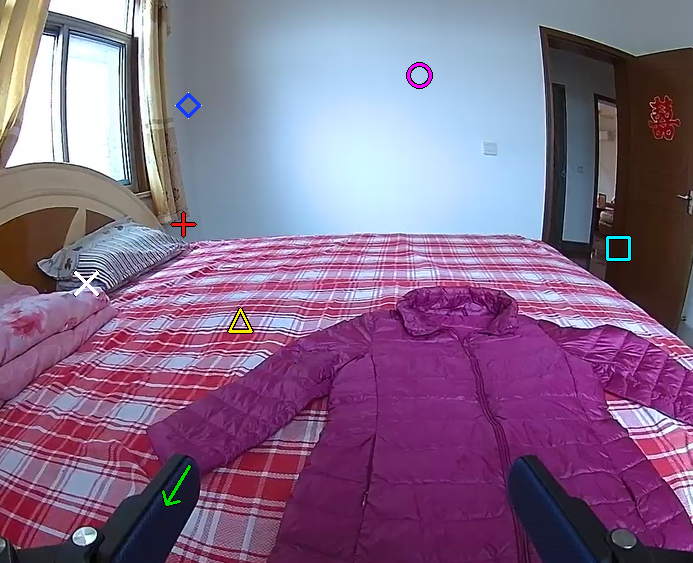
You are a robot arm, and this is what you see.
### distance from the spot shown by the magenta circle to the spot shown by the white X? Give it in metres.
2.24 m

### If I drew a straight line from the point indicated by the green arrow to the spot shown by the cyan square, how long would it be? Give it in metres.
3.21 m

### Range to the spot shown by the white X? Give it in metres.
1.05 m

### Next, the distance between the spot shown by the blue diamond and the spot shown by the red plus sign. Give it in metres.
0.88 m

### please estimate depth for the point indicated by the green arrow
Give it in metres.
0.08 m

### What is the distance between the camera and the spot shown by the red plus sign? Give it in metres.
2.41 m

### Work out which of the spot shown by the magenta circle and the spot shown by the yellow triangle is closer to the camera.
the spot shown by the yellow triangle

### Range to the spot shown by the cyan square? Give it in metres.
2.39 m

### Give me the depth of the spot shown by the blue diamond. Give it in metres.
2.29 m

